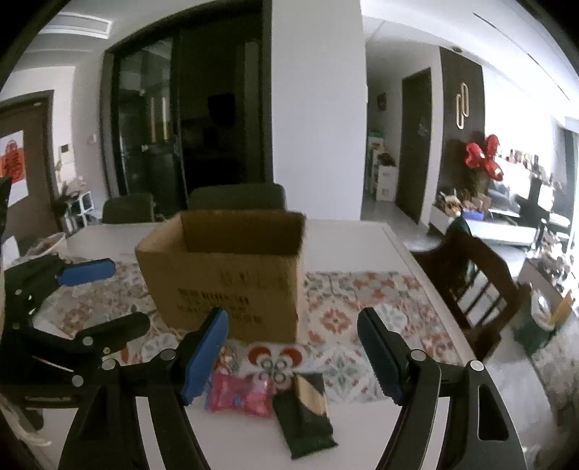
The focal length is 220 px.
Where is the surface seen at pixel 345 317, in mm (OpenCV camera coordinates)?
(87, 114, 350)

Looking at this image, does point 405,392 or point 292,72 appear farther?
point 292,72

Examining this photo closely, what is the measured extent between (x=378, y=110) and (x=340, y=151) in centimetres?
319.0

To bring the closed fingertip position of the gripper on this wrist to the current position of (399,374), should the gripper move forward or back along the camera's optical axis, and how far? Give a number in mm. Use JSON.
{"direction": "back", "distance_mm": 62}

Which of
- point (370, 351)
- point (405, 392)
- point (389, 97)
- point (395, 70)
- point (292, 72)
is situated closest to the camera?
point (405, 392)

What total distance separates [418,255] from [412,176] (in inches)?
104.69

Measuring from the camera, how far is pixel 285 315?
10.63 inches

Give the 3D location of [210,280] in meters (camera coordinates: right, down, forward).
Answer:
(-0.099, 0.037, 0.252)

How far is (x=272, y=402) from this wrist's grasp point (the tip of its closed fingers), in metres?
0.171

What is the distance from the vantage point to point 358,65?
100.1 cm

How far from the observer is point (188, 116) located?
1.315m

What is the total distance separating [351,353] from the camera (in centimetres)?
28.7

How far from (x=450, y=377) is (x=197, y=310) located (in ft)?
0.985

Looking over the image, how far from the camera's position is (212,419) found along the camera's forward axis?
0.195 metres

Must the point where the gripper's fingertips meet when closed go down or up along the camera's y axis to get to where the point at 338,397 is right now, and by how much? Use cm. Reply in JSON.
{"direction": "down", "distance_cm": 14.6}

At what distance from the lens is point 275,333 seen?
11.48 inches

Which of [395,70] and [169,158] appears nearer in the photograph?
[169,158]

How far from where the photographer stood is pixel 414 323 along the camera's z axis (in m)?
0.324

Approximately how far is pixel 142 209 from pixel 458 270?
3.871 ft

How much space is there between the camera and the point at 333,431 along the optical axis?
0.186 metres

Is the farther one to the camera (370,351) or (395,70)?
(395,70)

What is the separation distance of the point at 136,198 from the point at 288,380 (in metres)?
0.923

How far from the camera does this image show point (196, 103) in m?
1.275

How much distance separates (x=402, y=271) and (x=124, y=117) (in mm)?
2203

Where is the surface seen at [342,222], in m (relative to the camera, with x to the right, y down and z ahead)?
(0.159, -0.086, 0.704)

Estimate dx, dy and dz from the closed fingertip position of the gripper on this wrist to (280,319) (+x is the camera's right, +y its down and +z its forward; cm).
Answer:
(-1.7, 5.3, 14.5)

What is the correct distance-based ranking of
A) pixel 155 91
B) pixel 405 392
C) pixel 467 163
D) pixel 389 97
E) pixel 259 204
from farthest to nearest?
pixel 389 97 > pixel 467 163 > pixel 155 91 > pixel 259 204 > pixel 405 392
